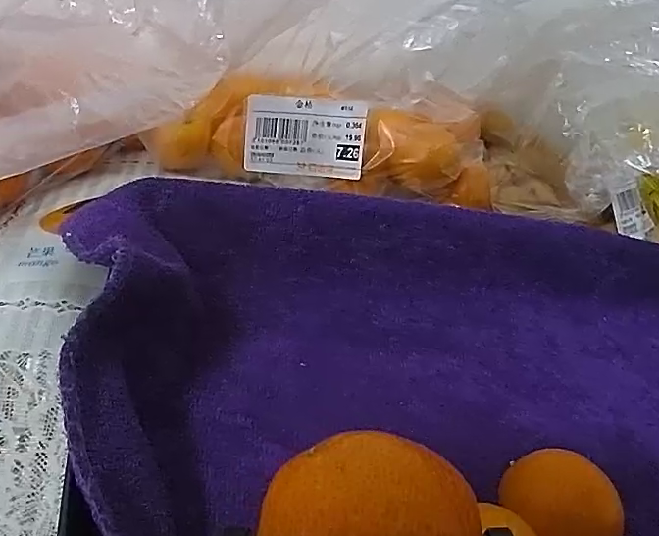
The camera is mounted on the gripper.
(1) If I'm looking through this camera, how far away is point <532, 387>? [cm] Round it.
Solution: 20
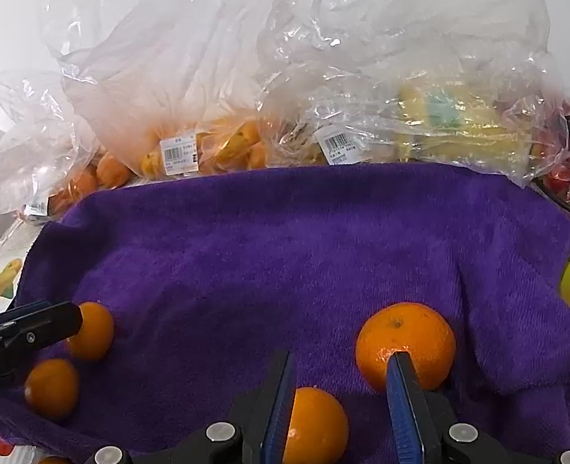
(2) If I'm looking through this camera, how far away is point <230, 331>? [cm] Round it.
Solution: 20
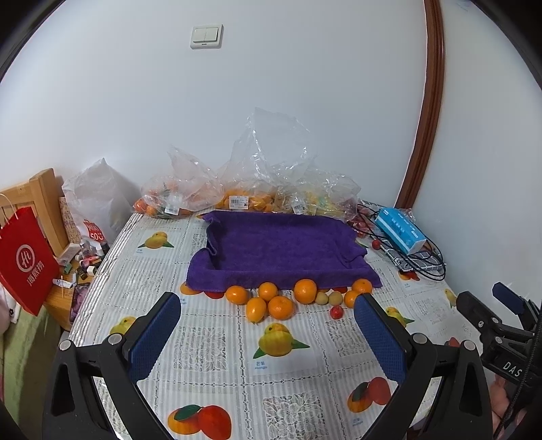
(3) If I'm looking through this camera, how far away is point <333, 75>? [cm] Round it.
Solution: 48
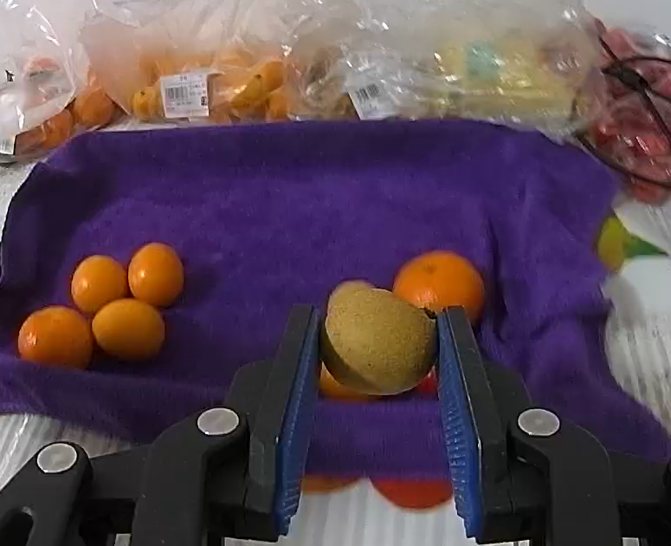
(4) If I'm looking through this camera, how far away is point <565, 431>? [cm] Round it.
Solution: 8
